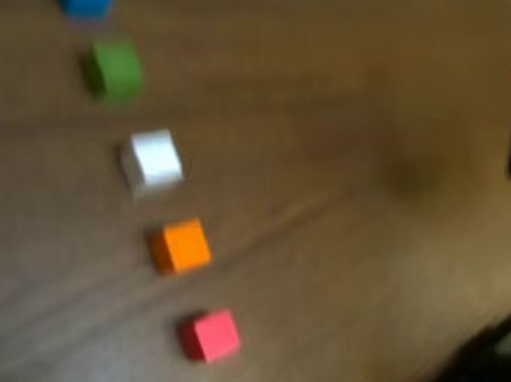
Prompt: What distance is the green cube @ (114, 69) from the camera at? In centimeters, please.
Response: Seen from the camera, the green cube @ (114, 69) lies at a depth of 31 centimeters.

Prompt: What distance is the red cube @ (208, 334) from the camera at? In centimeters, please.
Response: Seen from the camera, the red cube @ (208, 334) lies at a depth of 32 centimeters.

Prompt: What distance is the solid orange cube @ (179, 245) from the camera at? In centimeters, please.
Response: Seen from the camera, the solid orange cube @ (179, 245) lies at a depth of 31 centimeters.

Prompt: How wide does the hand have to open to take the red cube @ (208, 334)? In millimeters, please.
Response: Measured across, the red cube @ (208, 334) comes to 36 millimeters.

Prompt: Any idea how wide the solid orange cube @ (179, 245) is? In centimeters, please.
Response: The physical width of the solid orange cube @ (179, 245) comes out to 4 centimeters.

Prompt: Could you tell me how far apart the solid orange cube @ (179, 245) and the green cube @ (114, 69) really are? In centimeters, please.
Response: The actual distance between the solid orange cube @ (179, 245) and the green cube @ (114, 69) is close to 12 centimeters.

